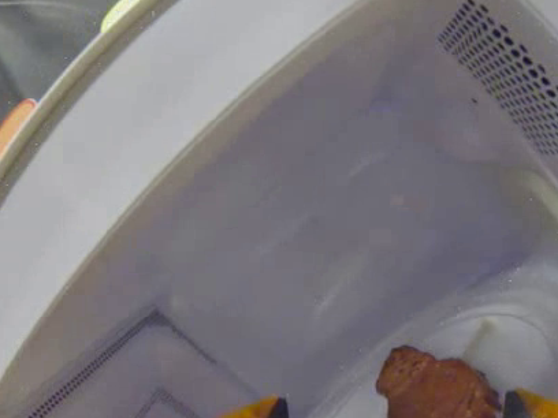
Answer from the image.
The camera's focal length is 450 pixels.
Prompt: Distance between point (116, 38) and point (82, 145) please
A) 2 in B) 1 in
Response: B)

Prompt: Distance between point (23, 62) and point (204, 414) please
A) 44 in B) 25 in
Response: B)

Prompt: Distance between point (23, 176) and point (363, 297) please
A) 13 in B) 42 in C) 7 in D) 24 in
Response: A)

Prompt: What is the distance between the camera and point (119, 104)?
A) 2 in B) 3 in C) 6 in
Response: B)

